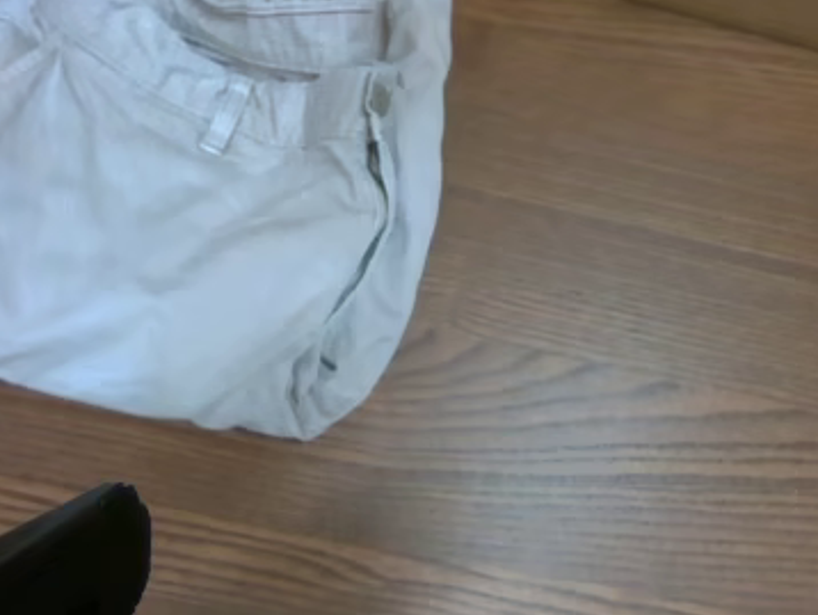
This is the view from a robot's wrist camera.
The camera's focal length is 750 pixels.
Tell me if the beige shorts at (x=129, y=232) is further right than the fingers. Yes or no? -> no
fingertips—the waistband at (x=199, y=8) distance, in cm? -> 39.3 centimeters
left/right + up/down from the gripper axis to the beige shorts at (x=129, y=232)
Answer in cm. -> 18.7 centimeters left and 7.5 centimeters down
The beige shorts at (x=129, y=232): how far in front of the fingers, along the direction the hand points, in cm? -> 26.6 centimeters
